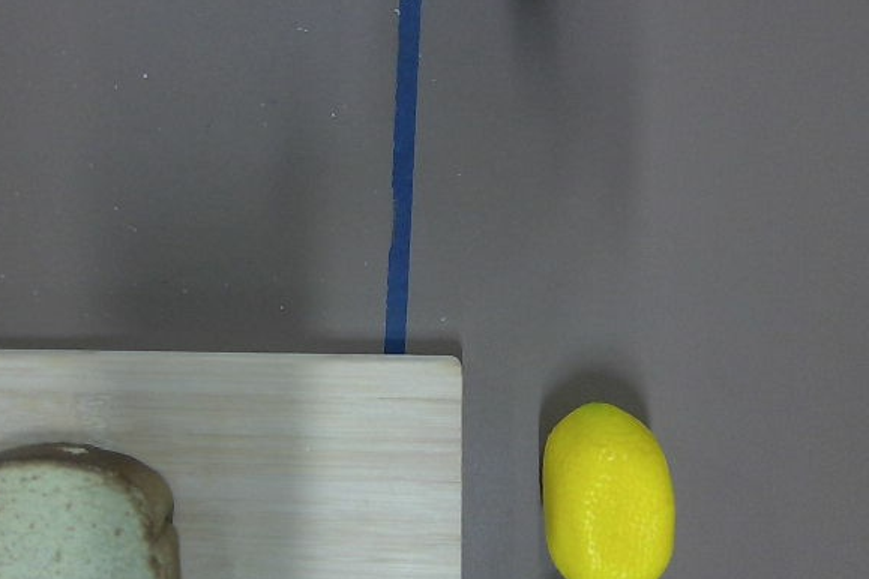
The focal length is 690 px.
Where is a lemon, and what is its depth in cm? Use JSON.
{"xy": [607, 503], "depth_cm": 28.3}
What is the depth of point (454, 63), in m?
0.32
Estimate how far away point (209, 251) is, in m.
0.33
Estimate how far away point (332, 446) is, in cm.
32.1
